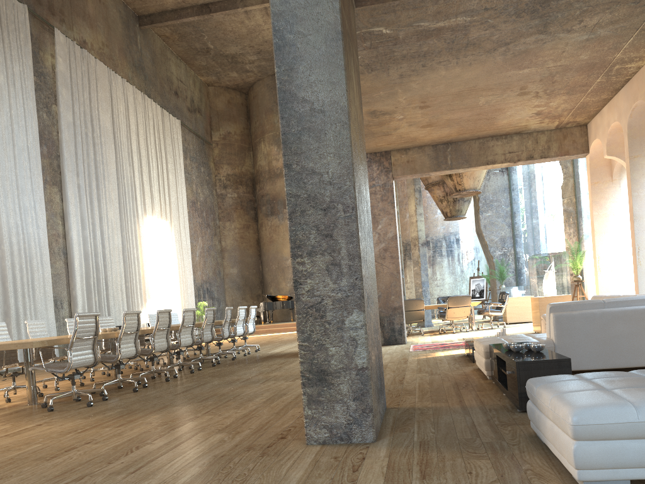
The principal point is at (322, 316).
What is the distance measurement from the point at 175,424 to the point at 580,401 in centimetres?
322

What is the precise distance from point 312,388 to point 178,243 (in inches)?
728

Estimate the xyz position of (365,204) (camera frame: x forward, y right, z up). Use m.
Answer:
(4.02, 0.31, 0.81)

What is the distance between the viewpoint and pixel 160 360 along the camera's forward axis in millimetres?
12014

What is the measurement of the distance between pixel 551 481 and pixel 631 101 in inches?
308

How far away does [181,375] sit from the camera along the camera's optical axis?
28.0 feet

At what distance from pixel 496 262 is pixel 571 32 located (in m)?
10.7

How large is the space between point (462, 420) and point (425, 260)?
13.5 meters

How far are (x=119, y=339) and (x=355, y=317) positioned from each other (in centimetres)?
437

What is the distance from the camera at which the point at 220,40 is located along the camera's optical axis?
70.7 feet

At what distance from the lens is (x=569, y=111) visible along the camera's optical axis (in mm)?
9461

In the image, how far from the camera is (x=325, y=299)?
3.47 metres

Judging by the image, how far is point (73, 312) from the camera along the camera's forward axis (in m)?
14.4

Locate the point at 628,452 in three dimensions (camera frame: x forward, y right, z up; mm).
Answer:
(2294, 1267, -563)

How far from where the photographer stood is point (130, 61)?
60.9ft

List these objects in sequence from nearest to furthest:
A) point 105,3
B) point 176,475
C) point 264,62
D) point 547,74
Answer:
point 176,475, point 547,74, point 105,3, point 264,62

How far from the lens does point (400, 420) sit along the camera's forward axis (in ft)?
13.2

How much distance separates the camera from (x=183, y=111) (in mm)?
22728

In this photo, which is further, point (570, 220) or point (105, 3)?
point (105, 3)

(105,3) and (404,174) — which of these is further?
(105,3)

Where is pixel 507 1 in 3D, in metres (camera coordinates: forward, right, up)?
(5.71, 1.91, 3.25)

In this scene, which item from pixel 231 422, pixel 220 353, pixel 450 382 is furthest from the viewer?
pixel 220 353
